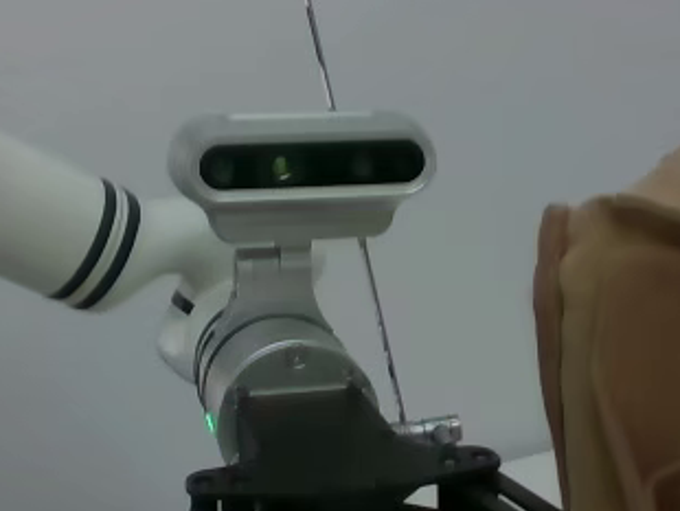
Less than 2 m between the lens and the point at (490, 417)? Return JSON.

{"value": true}

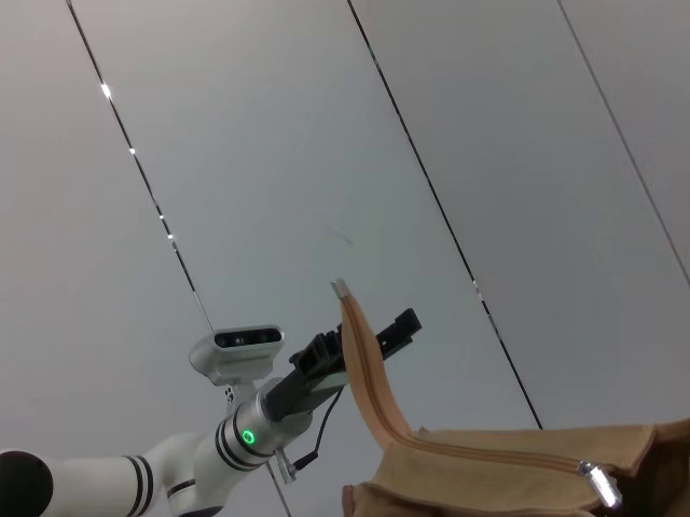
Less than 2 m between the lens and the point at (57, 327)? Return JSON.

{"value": true}

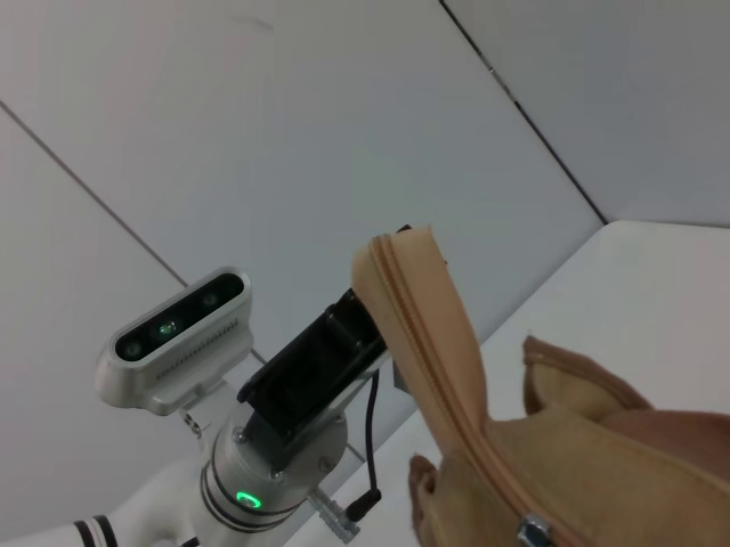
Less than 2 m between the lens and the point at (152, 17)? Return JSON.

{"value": true}

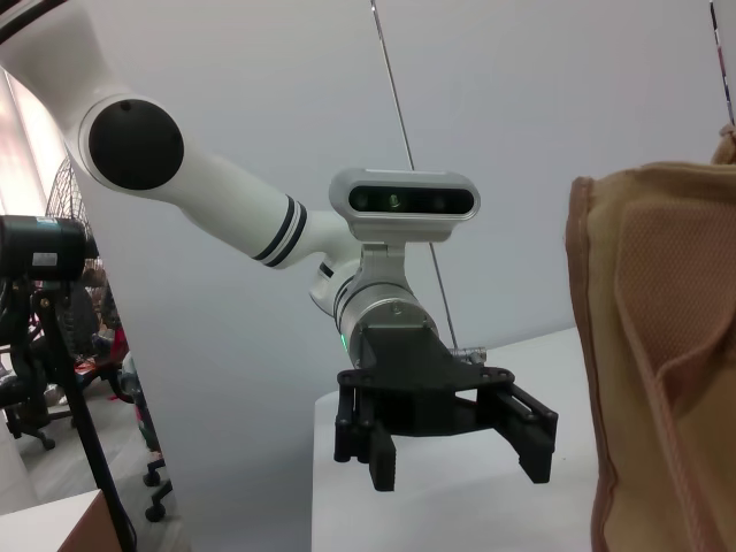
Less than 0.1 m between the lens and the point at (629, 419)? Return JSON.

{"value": false}

